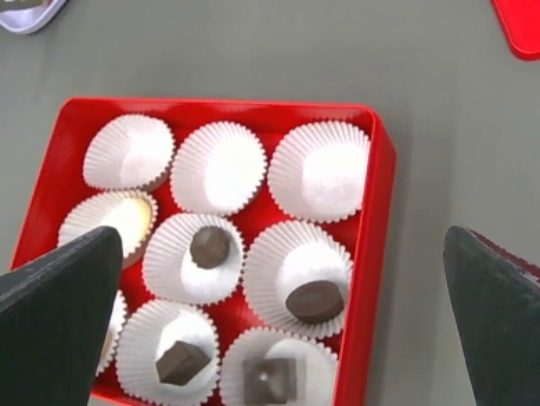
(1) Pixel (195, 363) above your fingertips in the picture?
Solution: No.
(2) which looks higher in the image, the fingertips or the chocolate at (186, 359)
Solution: The fingertips.
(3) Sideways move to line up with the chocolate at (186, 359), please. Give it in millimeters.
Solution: 67 mm to the left.
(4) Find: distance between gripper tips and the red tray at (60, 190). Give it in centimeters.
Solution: 31.9 cm.
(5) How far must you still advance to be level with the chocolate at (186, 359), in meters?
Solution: 0.049 m.
